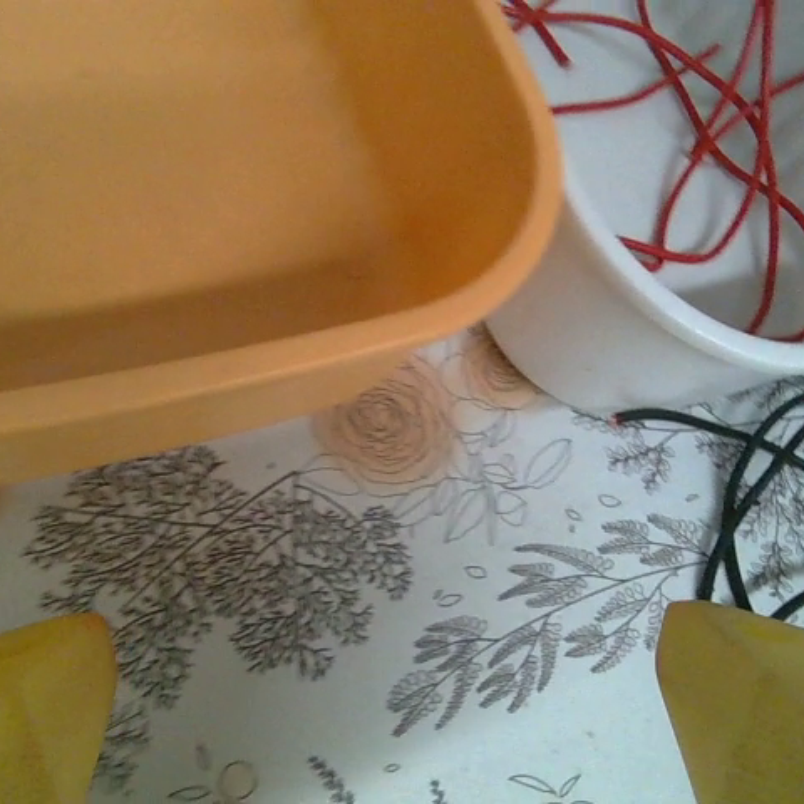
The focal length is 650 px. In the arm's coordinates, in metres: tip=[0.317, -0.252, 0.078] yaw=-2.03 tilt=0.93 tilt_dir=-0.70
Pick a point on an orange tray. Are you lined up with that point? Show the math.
Orange tray: at (168, 220)
Where the gripper would land if it went straight down: (303, 667)
Offset right in the image ≈ -0.042 m
Offset up in the image ≈ 0.110 m
Image right, in the arm's axes = (cos(yaw), sin(yaw)) = (cos(-2.03), sin(-2.03)) = (-0.443, -0.896)
Image up, in the arm's axes = (-sin(yaw), cos(yaw)) = (0.896, -0.443)
Move = offset right × image right + offset up × image up = -0.042 × (-0.443, -0.896) + 0.110 × (0.896, -0.443) = (0.117, -0.011) m
New position = tip + move = (0.317, -0.252) + (0.117, -0.011) = (0.434, -0.263) m
Distance to move = √(0.117² + (-0.011)²) = 0.118 m
Lined up (within 0.02 m)? 0.118 ≥ 0.02, so no
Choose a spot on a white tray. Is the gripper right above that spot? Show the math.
White tray: at (617, 344)
Where the gripper would land if it went straight down: (303, 667)
Offset right in the image ≈ 0.060 m
Offset up in the image ≈ 0.064 m
Image right, in the arm's axes = (cos(yaw), sin(yaw)) = (cos(-2.03), sin(-2.03)) = (-0.443, -0.896)
Image up, in the arm's axes = (-sin(yaw), cos(yaw)) = (0.896, -0.443)
Move = offset right × image right + offset up × image up = 0.060 × (-0.443, -0.896) + 0.064 × (0.896, -0.443) = (0.031, -0.082) m
New position = tip + move = (0.317, -0.252) + (0.031, -0.082) = (0.348, -0.334) m
Distance to move = √(0.031² + (-0.082)²) = 0.088 m
Lined up (within 0.02 m)? 0.088 ≥ 0.02, so no
